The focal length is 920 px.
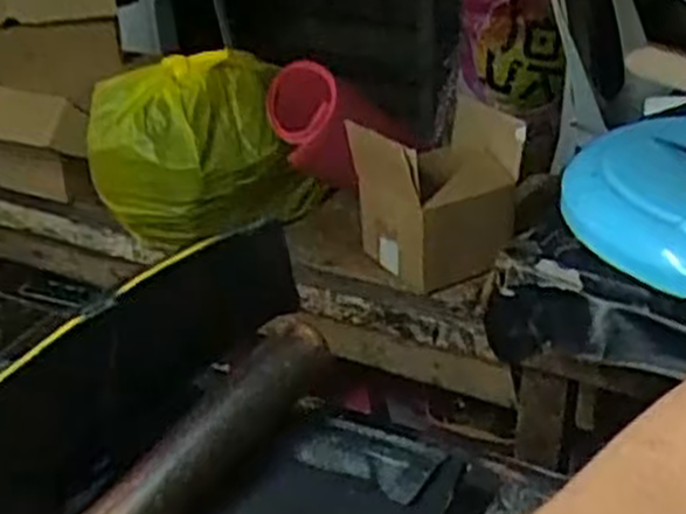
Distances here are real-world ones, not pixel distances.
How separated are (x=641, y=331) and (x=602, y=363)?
3.7cm

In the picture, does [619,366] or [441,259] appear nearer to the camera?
[619,366]

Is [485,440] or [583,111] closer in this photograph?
[485,440]

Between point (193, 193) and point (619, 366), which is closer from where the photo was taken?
point (619, 366)

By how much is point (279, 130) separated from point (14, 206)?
0.47 metres

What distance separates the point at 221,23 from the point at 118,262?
4.902 feet

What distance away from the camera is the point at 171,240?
3.667ft

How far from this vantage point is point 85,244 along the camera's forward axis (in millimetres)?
1278

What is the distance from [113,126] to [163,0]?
4.423ft

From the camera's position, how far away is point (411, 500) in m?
0.35

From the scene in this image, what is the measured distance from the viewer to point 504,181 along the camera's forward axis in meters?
1.01

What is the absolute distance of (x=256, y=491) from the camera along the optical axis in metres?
0.34

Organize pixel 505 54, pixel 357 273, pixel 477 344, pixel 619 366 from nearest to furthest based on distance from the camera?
1. pixel 619 366
2. pixel 477 344
3. pixel 357 273
4. pixel 505 54

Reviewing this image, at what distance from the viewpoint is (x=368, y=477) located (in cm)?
35.5

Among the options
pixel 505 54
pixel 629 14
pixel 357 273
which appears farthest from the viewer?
pixel 505 54

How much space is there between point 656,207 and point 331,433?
403 mm

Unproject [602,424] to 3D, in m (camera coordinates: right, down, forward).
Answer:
(0.261, 0.169, 0.893)

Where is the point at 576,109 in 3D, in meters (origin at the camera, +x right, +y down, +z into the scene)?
(0.439, -0.278, 1.700)

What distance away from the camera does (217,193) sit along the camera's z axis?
3.481 ft

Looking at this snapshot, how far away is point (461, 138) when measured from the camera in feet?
3.37

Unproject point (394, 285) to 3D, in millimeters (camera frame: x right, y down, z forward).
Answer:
(58, 32, 1023)

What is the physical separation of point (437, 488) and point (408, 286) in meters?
0.66

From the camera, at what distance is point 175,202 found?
3.491 ft
